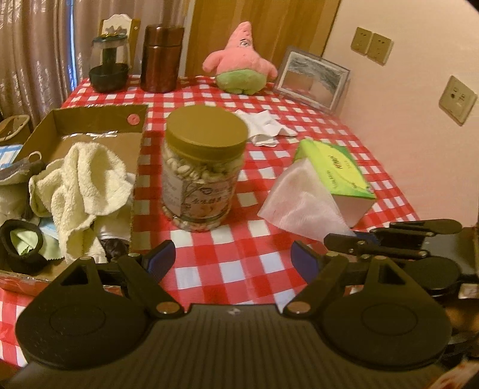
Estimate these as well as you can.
Flicking between left and right images of a stereo camera here, which would appear to jump more: the nut jar at [203, 145] or the brown canister at [162, 46]?
Answer: the nut jar
Would the nut jar at [203, 145] have a smaller row number than the brown canister at [162, 46] in an image array where row 0 is the top?
Answer: no
Suppose a radar at the camera lens pinged once. Would the echo off the brown canister at [162, 46] arrive after the echo off the nut jar at [203, 145]?
Answer: yes
